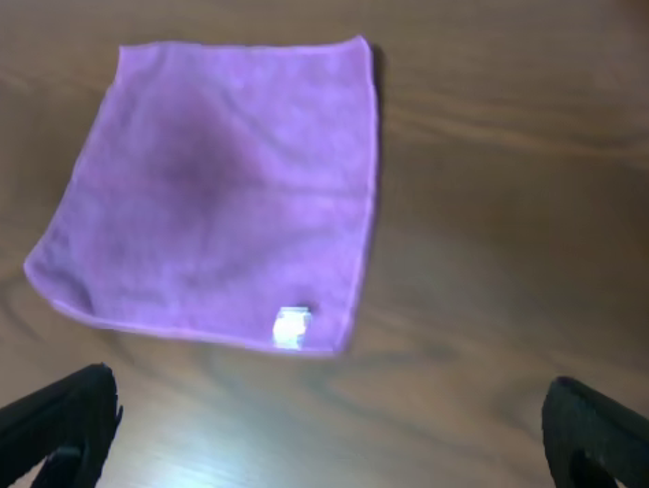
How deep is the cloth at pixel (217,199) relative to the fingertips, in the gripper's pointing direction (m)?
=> Something like 0.313 metres.
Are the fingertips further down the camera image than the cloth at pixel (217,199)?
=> Yes.
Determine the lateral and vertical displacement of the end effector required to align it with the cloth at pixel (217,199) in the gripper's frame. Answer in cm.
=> The gripper should go 10.4 centimetres left and 5.9 centimetres down.
